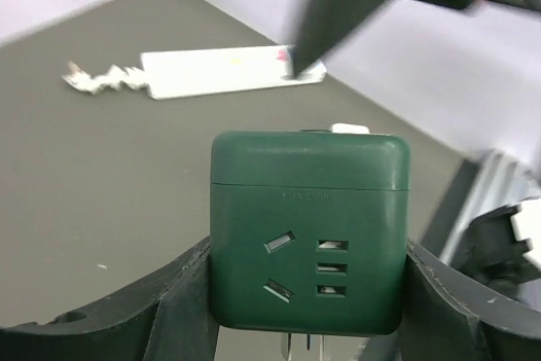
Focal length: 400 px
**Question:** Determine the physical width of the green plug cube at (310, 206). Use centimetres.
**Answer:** 5.3

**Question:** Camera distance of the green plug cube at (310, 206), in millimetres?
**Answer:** 106

